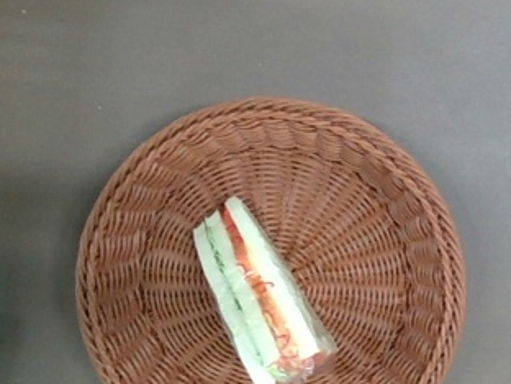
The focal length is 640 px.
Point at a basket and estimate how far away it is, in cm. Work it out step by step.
Position in the image: (126, 304)
Edge pixels: (76, 288), (464, 288)
Size in the image = 464 − 76 = 388 px
True size ≈ 29.5 cm
Distance = focal length × true size / size in the image = 640 × 29.5 / 388 = 48.7 cm
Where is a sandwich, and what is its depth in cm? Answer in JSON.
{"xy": [261, 297], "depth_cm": 43.9}
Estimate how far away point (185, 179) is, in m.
0.509
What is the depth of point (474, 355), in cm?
54.7
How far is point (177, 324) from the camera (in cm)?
53.0
